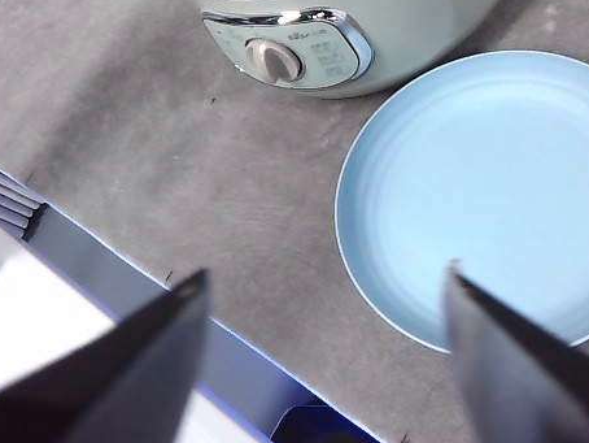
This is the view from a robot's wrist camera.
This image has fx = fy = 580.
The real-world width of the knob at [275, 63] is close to 3.6 cm.
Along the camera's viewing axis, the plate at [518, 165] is 37.5 cm out.
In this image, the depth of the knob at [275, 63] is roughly 38.7 cm.
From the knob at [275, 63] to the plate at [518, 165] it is 17.1 cm.
